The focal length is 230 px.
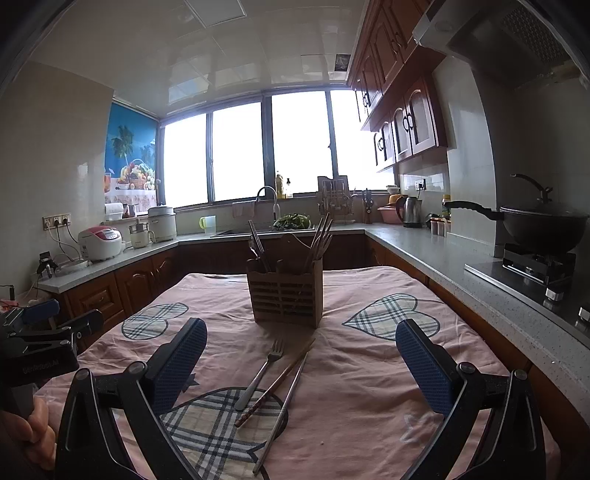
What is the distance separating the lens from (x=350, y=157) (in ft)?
7.017

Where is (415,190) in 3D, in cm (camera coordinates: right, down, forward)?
(100.6, -54.5, 174.7)

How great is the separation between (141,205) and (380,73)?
8.077 feet

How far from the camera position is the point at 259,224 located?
82.07 inches

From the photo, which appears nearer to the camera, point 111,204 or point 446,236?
point 446,236

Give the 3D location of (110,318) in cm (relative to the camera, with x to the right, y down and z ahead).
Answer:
(-102.7, 35.5, 87.6)

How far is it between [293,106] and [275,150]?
54.3 centimetres

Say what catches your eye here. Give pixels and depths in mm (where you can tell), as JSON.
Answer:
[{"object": "wooden chopstick", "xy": [274, 384], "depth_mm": 283}, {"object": "metal fork", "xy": [260, 373], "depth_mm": 310}, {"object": "metal chopstick", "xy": [283, 410], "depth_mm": 236}, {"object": "wooden slatted utensil holder", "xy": [284, 298], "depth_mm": 452}, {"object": "sink", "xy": [265, 229]}, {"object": "stove", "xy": [532, 268]}]

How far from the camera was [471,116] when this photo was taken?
22.80 inches

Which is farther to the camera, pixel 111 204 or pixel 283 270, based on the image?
pixel 111 204

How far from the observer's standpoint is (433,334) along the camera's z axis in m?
0.346

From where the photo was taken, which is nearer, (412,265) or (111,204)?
(412,265)

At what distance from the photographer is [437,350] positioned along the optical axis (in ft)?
0.249

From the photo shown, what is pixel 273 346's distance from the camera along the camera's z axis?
0.383 meters

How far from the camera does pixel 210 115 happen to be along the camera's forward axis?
2.093 m

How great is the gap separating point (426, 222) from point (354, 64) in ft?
4.897

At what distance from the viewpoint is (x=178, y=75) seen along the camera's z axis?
1331 mm

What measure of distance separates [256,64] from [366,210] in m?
1.642
